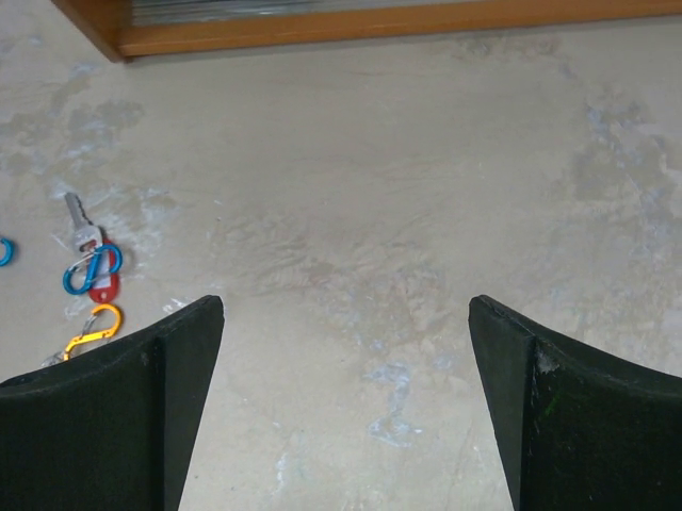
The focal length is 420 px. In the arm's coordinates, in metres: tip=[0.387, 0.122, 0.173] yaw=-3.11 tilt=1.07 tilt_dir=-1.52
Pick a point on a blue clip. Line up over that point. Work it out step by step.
Blue clip: at (91, 277)
Going straight down, the gripper lands at: (355, 321)
Gap right in the picture: about -0.194 m
Gap up in the picture: about 0.033 m
Picture right, in the arm's axes = (cos(yaw), sin(yaw)) = (cos(-3.11), sin(-3.11)) = (-1.000, -0.032)
Picture up, in the arm's axes = (-sin(yaw), cos(yaw)) = (0.032, -1.000)
Move = gap right * picture right + gap up * picture up = -0.194 * (-1.000, -0.032) + 0.033 * (0.032, -1.000) = (0.195, -0.027) m
Goal = tip + move = (0.387, 0.122) + (0.195, -0.027) = (0.582, 0.095) m
Distance to move = sqrt(0.195^2 + (-0.027)^2) = 0.197 m
Lined up before moving (within 0.02 m)? 0.197 >= 0.02, so no
